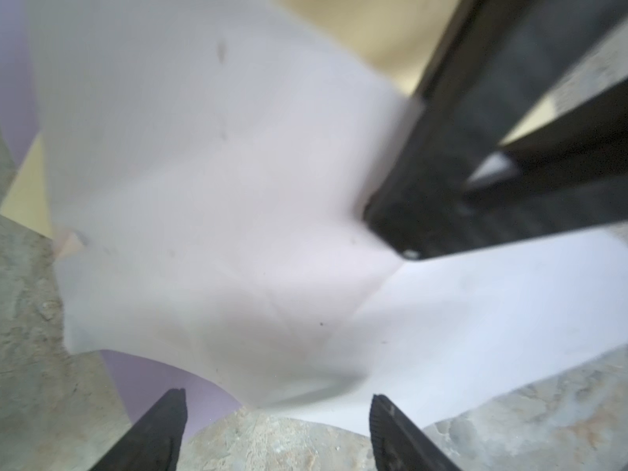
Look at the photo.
<question>distance from camera to the spot at pixel 142,413? Tell me briefly.</question>
<answer>About 4.3 inches.</answer>
<question>distance from camera to the spot at pixel 362,455? Tell me briefly.</question>
<answer>About 5.5 inches.</answer>
<question>distance from camera to the spot at pixel 25,422? Tell me briefly.</question>
<answer>About 3.7 inches.</answer>
<question>distance from camera to the spot at pixel 178,421? Tell me briefly.</question>
<answer>About 2.9 inches.</answer>
